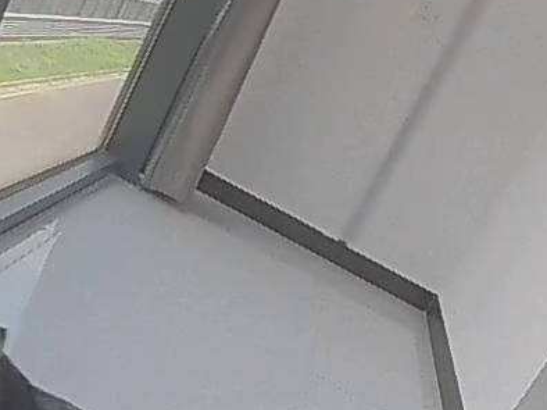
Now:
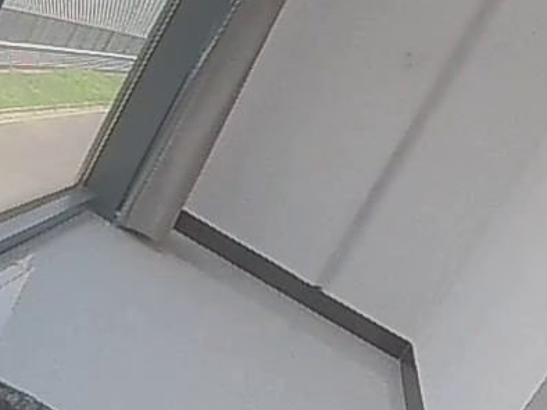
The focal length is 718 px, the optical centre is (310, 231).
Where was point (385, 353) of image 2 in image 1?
[411, 306]
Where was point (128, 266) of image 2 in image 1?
[153, 227]
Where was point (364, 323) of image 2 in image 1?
[390, 276]
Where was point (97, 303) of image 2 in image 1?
[124, 268]
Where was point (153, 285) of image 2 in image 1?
[178, 248]
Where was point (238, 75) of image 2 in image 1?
[253, 36]
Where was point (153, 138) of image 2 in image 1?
[171, 102]
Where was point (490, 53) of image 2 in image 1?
[506, 4]
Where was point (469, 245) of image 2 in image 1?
[491, 197]
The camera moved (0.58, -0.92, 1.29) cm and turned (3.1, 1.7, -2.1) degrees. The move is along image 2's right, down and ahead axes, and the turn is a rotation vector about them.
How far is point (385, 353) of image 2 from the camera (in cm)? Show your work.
In image 1: (411, 306)
Lens distortion: small
Without the rotation = (411, 306) rotated by (-3.1, -1.7, 2.1) degrees = (386, 348)
Shift in y = 348 − 353 = -5 px, too small to triangulate
Depth by eye ≈ 288.2 cm
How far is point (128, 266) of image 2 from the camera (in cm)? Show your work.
In image 1: (153, 227)
Lens distortion: small
Without the rotation = (153, 227) rotated by (-3.1, -1.7, 2.1) degrees = (130, 260)
Shift in y = 260 − 266 = -6 px, too small to triangulate
Depth by eye ≈ 229.8 cm
